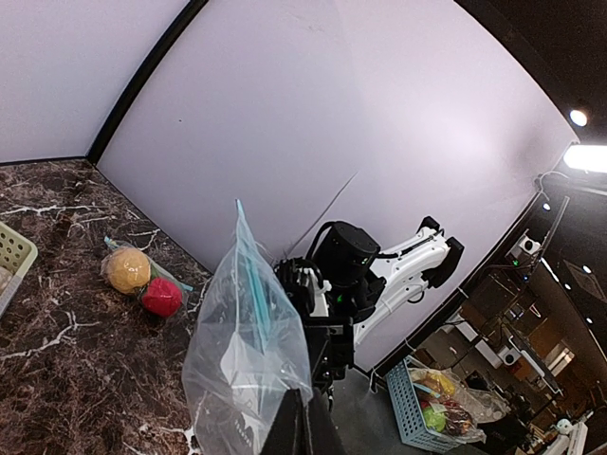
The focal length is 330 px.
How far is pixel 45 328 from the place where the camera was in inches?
12.93

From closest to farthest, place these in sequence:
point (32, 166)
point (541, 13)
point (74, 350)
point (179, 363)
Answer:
point (74, 350)
point (179, 363)
point (32, 166)
point (541, 13)

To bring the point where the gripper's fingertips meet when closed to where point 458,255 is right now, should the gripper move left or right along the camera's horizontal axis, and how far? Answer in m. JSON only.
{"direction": "right", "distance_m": 0.286}

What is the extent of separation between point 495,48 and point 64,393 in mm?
1090

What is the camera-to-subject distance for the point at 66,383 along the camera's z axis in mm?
295

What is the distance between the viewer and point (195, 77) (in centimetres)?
74.3

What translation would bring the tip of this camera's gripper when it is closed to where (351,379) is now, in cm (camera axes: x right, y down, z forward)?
(14.4, 34.0, 68.8)

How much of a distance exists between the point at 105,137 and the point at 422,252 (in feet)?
2.752

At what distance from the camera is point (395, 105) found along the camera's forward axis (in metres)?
0.710

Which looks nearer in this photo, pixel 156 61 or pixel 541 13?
pixel 156 61

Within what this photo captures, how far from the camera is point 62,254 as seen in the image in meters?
0.448

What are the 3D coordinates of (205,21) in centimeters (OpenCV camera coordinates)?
(-23.5, -54.1, 70.9)

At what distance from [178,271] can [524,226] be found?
0.852 metres

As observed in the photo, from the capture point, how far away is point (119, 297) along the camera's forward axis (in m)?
0.482

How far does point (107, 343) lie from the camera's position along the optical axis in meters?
0.392

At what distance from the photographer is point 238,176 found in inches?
30.91

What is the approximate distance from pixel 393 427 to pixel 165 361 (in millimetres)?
593

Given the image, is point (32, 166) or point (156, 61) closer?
point (32, 166)

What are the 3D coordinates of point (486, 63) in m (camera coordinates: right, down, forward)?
(0.484, -0.418, 0.655)

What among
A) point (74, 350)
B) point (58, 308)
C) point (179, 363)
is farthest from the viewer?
point (179, 363)

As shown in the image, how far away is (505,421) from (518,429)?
9.28 inches

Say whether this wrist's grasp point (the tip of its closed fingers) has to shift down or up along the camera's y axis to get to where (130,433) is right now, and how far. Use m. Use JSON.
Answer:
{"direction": "down", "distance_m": 0.195}

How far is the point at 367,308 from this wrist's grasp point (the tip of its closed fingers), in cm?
32.5

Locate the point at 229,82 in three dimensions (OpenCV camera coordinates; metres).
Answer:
(-0.161, -0.360, 0.739)

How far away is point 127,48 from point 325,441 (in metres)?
0.849

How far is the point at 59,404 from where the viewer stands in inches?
10.50
